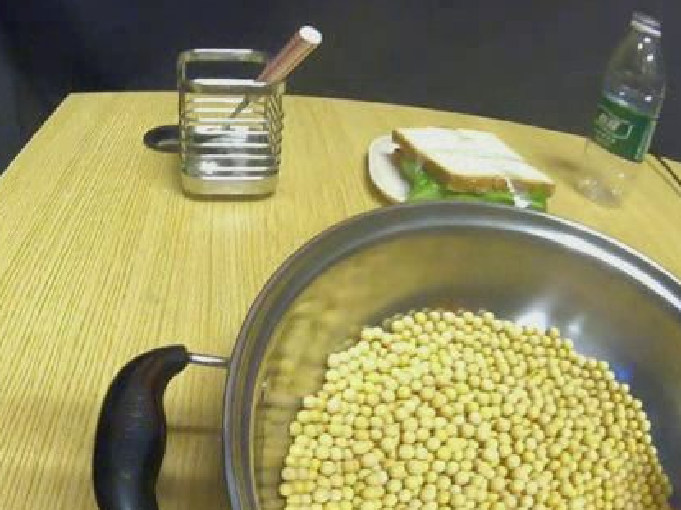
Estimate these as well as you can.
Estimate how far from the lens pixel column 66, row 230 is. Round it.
31 cm
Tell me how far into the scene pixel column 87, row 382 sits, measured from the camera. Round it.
21 cm
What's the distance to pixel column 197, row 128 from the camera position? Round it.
36 cm
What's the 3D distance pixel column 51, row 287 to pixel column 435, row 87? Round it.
57 cm
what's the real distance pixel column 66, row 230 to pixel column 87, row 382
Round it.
15 cm
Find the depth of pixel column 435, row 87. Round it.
66 cm
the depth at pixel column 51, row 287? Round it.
26 cm
